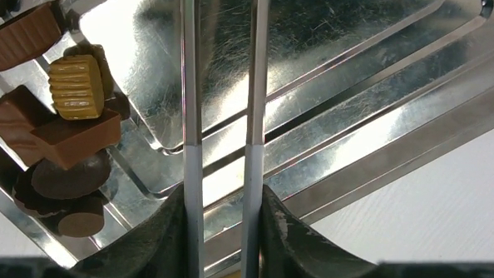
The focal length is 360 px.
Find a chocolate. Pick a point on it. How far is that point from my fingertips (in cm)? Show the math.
Where the fingertips would meet: pixel (223, 190), depth ≈ 14.9 cm
Chocolate: pixel (16, 112), depth ≈ 16.2 cm
Forward = object depth − fingertip depth = 16.2 − 14.9 = 1.3 cm
Right of the fingertips ≈ -9.5 cm
Down from the fingertips ≈ -3.3 cm
Distance = √(forward² + right² + down²) = √(1.3² + (-9.5)² + (-3.3)²) = 10.1 cm
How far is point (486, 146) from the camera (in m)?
0.24
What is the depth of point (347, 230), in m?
0.25
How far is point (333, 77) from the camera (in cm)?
19.8
